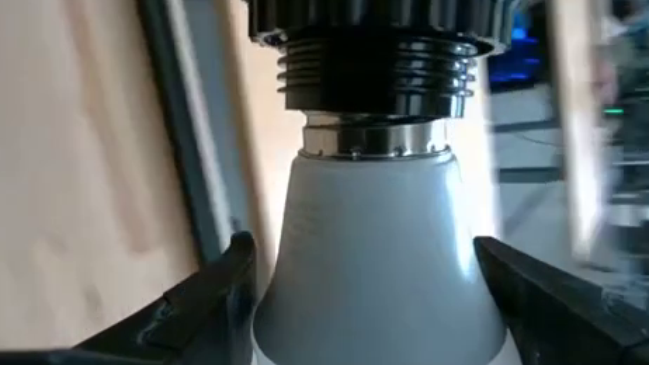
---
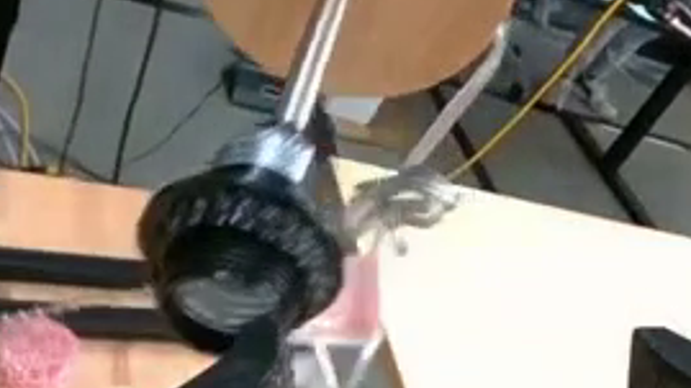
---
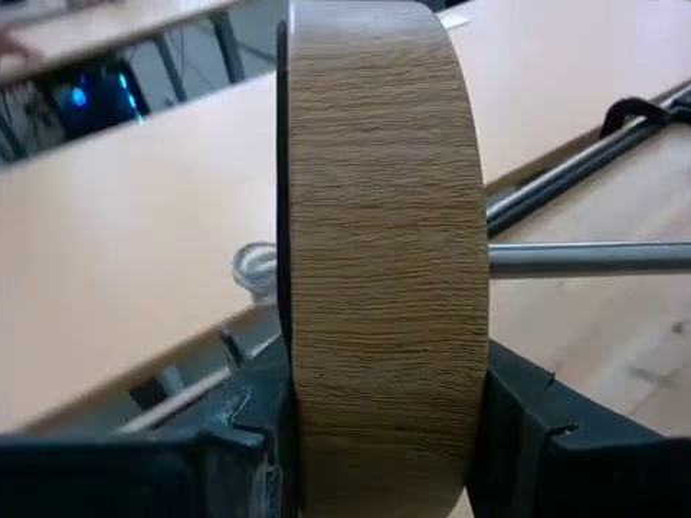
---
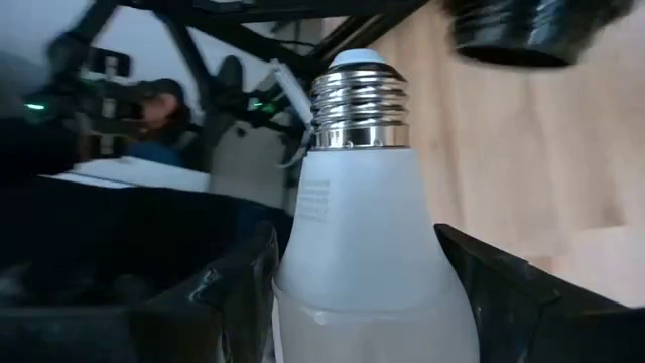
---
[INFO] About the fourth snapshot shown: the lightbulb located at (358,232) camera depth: 7.9 centimeters.
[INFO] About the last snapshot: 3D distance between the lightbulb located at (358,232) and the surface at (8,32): 261.1 centimeters.
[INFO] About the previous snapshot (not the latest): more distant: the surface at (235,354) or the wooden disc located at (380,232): The surface at (235,354).
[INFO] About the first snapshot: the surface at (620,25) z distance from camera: 283.8 centimeters.
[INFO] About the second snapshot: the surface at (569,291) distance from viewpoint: 107.5 centimeters.
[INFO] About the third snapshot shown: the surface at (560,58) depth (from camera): 99.1 centimeters.
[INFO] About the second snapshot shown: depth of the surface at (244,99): 257.2 centimeters.
